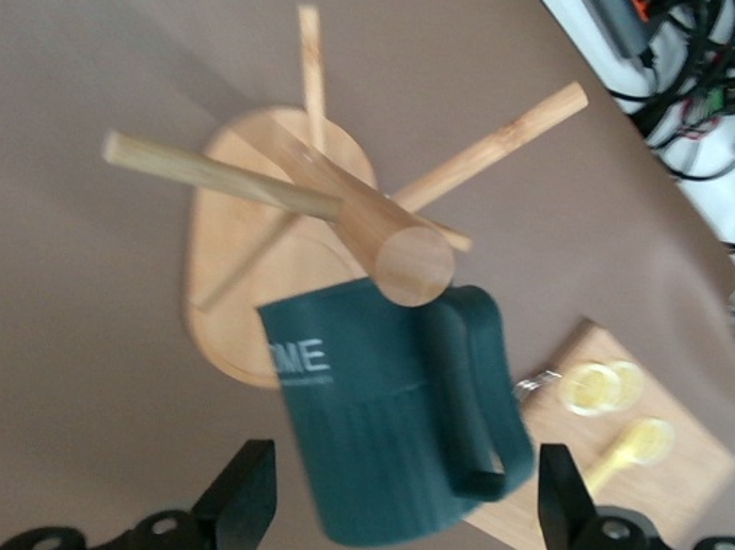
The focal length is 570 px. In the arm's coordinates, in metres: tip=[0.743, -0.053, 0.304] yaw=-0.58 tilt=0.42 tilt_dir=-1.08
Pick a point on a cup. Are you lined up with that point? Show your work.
Cup: pixel (373, 425)
Where the gripper would land: (375, 423)
Error right in the image ≈ 0.000 m
Error up in the image ≈ -0.001 m
Image right, in the arm's axes = (cos(yaw), sin(yaw)) = (cos(-0.58), sin(-0.58)) = (0.836, -0.548)
Image up, in the arm's axes = (-sin(yaw), cos(yaw)) = (0.548, 0.836)
Move = error right × image right + error up × image up = 0.000 × (0.836, -0.548) + (-0.001) × (0.548, 0.836) = (-0.001, -0.001) m
Target = tip + move = (0.743, -0.053) + (-0.001, -0.001) = (0.742, -0.054) m
Length of the move = √((-0.001)² + (-0.001)²) = 0.001 m
Lined up (within 0.02 m)? 0.001 < 0.02, so yes
